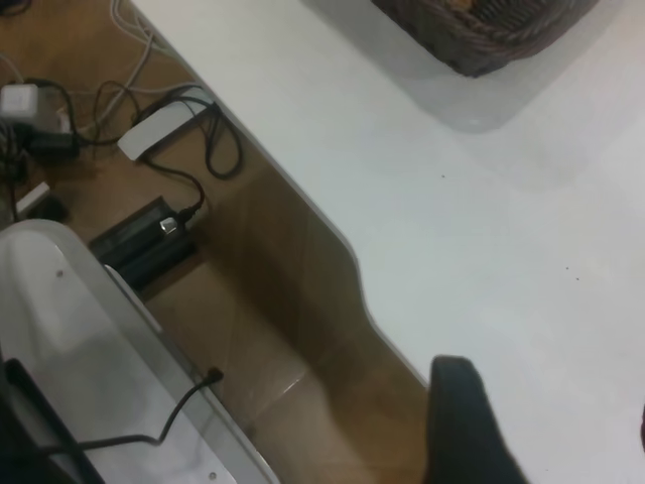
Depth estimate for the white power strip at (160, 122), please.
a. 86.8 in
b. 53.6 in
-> b. 53.6 in
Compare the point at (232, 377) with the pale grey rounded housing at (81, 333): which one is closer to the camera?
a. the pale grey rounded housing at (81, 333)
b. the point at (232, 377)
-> a. the pale grey rounded housing at (81, 333)
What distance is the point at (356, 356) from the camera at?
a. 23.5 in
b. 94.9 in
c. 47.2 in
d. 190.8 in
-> c. 47.2 in
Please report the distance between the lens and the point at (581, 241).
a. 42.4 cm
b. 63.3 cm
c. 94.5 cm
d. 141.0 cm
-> a. 42.4 cm
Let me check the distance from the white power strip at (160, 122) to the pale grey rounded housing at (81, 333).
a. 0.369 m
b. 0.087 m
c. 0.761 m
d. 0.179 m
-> c. 0.761 m
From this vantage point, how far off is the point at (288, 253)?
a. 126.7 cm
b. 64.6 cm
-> a. 126.7 cm
